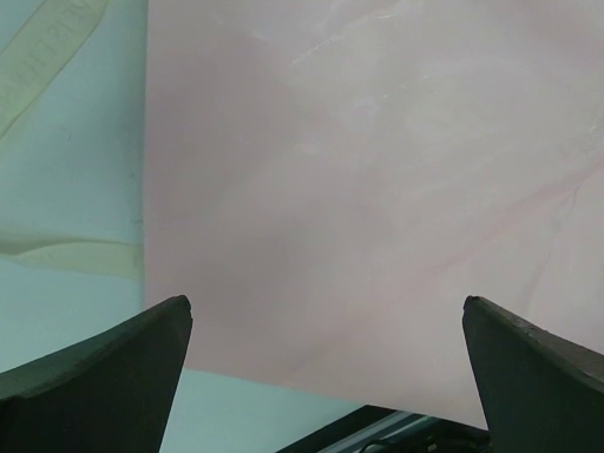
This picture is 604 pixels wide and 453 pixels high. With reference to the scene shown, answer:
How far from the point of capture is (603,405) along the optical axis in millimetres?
67

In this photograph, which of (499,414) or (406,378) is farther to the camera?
(406,378)

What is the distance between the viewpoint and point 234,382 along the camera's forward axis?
0.345 metres

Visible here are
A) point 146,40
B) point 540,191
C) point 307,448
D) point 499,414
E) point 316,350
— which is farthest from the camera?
point 307,448

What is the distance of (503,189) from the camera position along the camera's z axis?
283 mm

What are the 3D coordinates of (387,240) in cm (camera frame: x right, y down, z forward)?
(5.6, 0.9, 29.8)

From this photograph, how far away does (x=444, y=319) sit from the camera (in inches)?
12.65

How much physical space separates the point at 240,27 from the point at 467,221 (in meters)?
0.177

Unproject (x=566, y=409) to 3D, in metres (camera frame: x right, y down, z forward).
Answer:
(0.048, 0.033, 0.078)

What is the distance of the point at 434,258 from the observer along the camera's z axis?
0.994 feet

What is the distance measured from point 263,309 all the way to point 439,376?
5.68 inches

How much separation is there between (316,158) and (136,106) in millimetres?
106

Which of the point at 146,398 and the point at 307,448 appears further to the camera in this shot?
the point at 307,448

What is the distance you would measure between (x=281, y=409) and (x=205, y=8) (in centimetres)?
27.9

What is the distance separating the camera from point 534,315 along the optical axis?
12.51 inches

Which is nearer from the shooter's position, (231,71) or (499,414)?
(499,414)

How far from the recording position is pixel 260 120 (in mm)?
272

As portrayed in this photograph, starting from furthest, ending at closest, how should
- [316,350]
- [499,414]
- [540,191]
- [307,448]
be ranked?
[307,448] → [316,350] → [540,191] → [499,414]

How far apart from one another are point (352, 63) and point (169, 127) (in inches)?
4.35

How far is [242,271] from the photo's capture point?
30.9cm

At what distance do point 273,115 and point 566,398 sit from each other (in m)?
0.223

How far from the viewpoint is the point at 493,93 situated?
262mm

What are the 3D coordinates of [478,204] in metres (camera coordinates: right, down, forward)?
(0.112, -0.014, 0.287)
